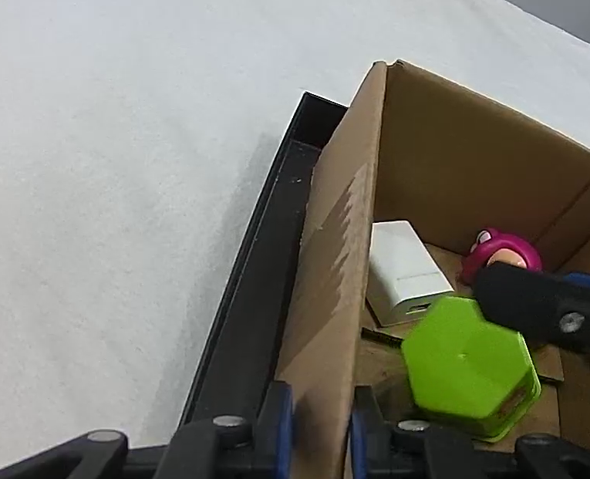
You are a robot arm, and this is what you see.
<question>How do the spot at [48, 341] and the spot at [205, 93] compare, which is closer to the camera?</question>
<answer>the spot at [48, 341]</answer>
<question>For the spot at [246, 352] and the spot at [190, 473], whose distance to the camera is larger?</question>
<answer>the spot at [246, 352]</answer>
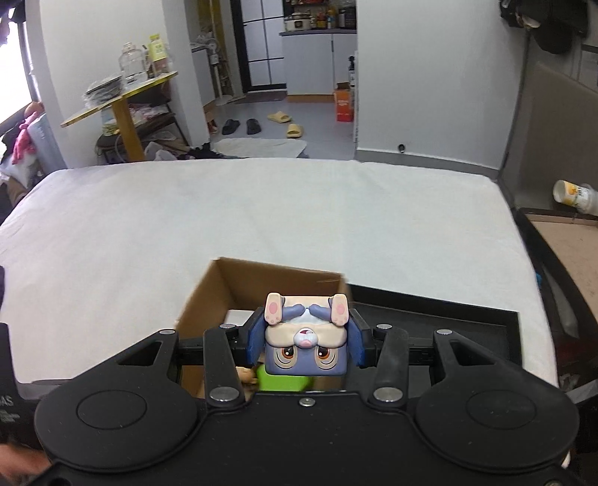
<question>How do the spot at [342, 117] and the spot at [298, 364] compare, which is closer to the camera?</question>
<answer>the spot at [298, 364]</answer>
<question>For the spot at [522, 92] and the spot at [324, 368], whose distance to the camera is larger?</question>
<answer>the spot at [522, 92]</answer>
